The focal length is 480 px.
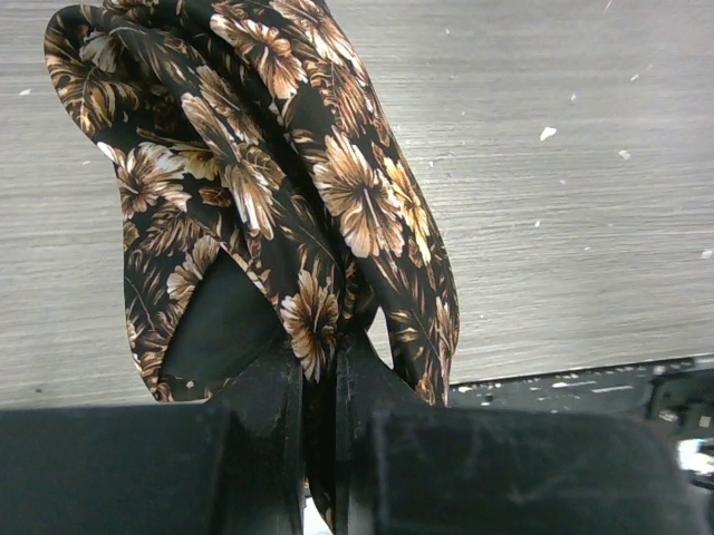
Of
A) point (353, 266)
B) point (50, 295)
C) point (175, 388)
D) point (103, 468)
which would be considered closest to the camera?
point (103, 468)

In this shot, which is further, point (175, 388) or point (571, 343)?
point (571, 343)

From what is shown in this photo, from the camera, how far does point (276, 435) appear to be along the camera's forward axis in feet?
0.23

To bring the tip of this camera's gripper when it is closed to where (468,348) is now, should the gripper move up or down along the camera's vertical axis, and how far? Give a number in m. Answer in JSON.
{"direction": "down", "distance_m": 0.044}

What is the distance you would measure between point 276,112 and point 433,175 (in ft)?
0.73

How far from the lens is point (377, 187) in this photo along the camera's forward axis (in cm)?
12.0

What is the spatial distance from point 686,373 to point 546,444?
49.6 cm

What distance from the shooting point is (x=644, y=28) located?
0.32 meters

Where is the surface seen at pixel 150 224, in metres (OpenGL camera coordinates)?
(-0.058, 0.012, -0.130)

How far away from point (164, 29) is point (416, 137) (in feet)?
0.69

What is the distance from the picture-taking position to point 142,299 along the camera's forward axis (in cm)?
13.5

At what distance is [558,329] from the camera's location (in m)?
0.39

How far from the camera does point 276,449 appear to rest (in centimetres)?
6.9

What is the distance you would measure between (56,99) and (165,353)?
195 mm

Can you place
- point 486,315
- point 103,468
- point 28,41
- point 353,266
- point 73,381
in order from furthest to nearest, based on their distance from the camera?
point 486,315 > point 73,381 > point 28,41 > point 353,266 > point 103,468

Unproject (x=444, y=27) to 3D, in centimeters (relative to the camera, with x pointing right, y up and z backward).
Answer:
(5.1, 14.3, -28.9)

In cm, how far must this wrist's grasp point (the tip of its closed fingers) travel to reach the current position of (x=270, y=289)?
4.8

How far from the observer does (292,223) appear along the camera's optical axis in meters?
0.11

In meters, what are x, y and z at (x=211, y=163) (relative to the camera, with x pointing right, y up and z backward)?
(-0.038, 0.027, -0.122)

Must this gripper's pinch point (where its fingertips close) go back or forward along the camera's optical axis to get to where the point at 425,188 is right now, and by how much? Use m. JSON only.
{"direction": "forward", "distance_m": 0.173}

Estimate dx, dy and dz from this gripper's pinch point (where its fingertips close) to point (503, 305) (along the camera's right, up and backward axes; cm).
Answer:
(12.2, -1.0, -22.2)

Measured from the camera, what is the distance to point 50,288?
0.933 ft

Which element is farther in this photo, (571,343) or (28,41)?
(571,343)

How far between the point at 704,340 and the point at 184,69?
48.4 centimetres

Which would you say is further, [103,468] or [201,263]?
[201,263]

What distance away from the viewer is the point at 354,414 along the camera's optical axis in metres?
0.07

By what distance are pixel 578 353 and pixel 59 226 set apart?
0.39 meters
